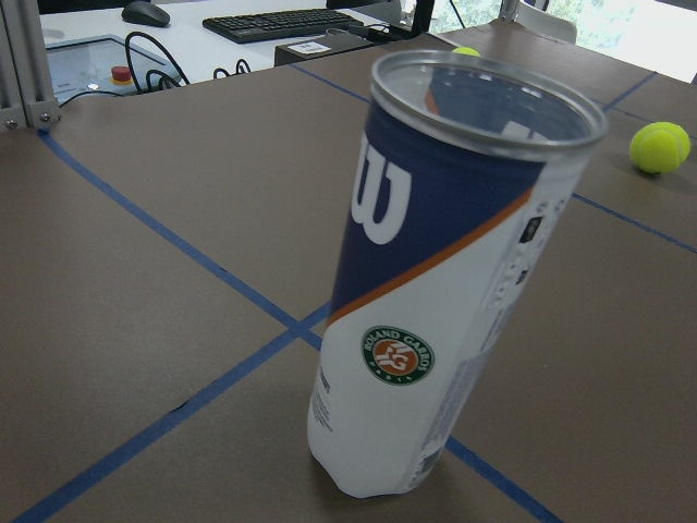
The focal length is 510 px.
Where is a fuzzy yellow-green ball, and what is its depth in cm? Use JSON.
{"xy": [659, 147], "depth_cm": 63.9}
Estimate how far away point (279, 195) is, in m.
0.488
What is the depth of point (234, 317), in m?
0.355
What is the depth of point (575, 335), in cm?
40.0
